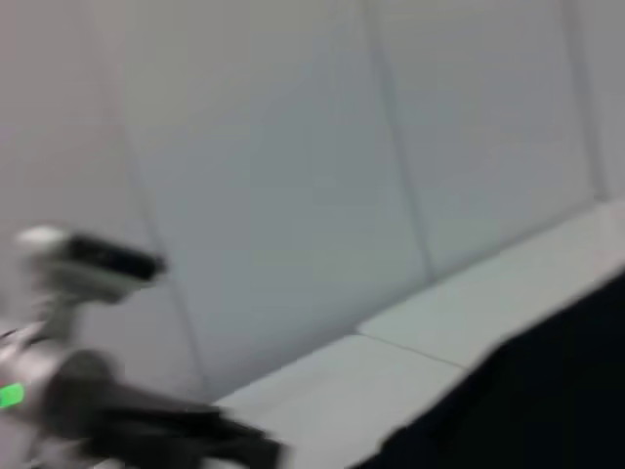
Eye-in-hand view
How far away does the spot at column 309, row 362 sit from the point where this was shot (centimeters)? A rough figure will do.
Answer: 84 centimeters
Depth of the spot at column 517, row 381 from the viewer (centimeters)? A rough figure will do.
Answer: 62 centimeters
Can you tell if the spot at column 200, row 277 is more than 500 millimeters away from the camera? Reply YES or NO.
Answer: YES
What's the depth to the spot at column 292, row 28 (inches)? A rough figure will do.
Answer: 33 inches
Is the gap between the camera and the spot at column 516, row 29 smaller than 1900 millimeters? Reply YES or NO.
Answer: YES
